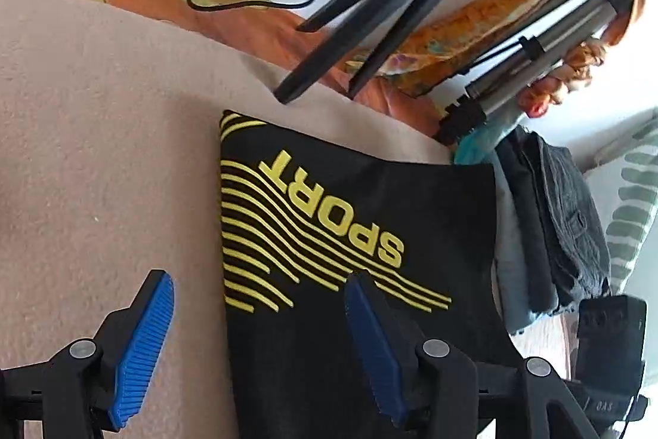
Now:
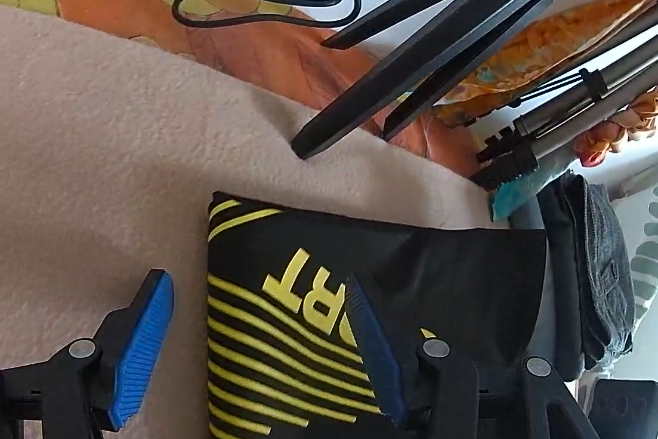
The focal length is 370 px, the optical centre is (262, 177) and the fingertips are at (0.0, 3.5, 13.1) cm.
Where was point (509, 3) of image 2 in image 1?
out of view
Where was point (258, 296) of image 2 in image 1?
[256, 173]
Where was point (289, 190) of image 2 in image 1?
[274, 119]
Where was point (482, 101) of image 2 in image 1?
[435, 71]
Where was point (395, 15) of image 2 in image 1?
[344, 3]
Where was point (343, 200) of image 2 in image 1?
[315, 131]
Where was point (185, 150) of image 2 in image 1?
[199, 90]
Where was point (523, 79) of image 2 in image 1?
[464, 47]
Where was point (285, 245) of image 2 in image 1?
[274, 146]
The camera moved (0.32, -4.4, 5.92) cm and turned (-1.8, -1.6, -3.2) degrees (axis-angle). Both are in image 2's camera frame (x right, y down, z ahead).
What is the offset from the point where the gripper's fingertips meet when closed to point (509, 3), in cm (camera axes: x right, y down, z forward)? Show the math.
Same point in image 1: out of view, so can't triangulate
Estimated depth ≈ 11.6 cm
Right of the camera ≈ 10.3 cm
Down from the camera ≈ -7.2 cm
From the fingertips = (right, down, depth) − fingertips = (10.3, -7.2, 11.6) − (0.0, 3.5, 13.1) = (10.3, -10.7, -1.5) cm
If I closed now, would that point be between the fingertips? no
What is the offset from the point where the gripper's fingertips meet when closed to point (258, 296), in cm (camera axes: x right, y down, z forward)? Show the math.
Same point in image 1: (256, 173)
Lens distortion: small
With the camera's turn undone = (256, 173) rotated by (1.8, 1.6, 3.2) degrees = (267, 161)
Shift in y = 161 − 296 = -135 px
Pixels from centre = 161 − 177 = -16 px
Depth = (focal length × move down − pixels from centre × move ahead) ÷ shift = (370 × (-4.4) − (-16) × 5.92) ÷ (-135) = (-1628 − (-94.72)) ÷ (-135) = -1533.28 ÷ (-135) = 11.4 cm
Right of the camera = (x − centre x) × depth ÷ focal length = (258 − 262) × 11.4 ÷ 370 = -0.1 cm
Down from the camera = (y − centre y) × depth ÷ focal length = (296 − 177) × 11.4 ÷ 370 = 3.7 cm
From the fingertips = (right, down, depth) − fingertips = (-0.1, 3.7, 11.4) − (0.0, 3.5, 13.1) = (-0.1, 0.2, -1.7) cm
If I closed now, would that point be between the fingertips? yes
